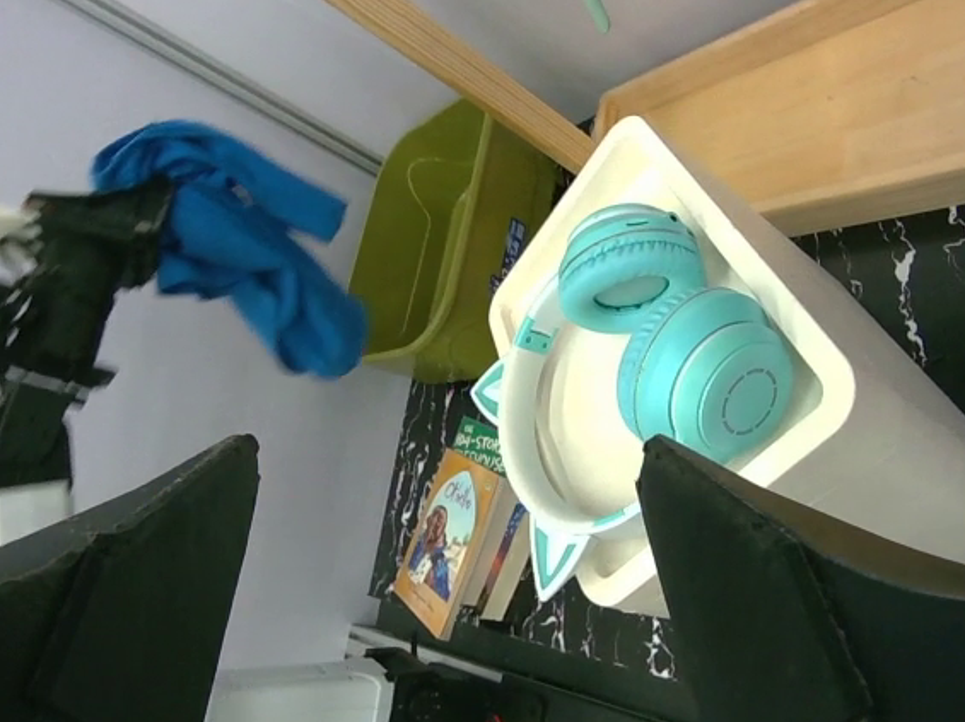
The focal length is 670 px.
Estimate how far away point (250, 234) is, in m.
0.585
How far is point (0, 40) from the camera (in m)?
0.829
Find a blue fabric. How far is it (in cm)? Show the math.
Pixel: (229, 246)
Edges: (203, 297), (282, 169)
Size in pixels = sqrt((282 - 203)^2 + (297 - 169)^2) = 150 px
True size: about 13.6 cm
Depth = focal length * true size / size in pixels = 670 * 13.6 / 150 = 60.7 cm
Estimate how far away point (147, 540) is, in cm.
9.6
